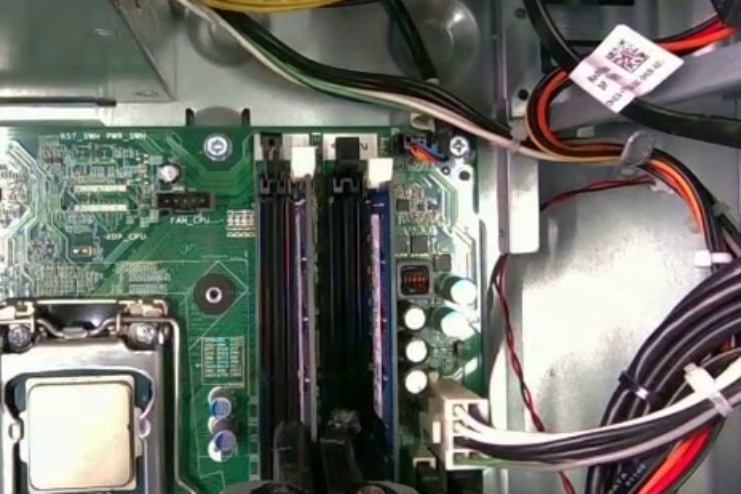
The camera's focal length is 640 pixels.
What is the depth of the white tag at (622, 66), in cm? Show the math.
Real span ≈ 1.3 cm
Endpoints: (601, 44), (647, 91)
Span in the image = sqrt((647 - 601)^2 + (91 - 44)^2) = 66 px
Distance from the camera = focal length * real span / span in the image = 640 * 1.3 / 66 = 12.6 cm
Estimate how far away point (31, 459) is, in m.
0.18
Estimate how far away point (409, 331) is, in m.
0.18
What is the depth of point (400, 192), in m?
0.19
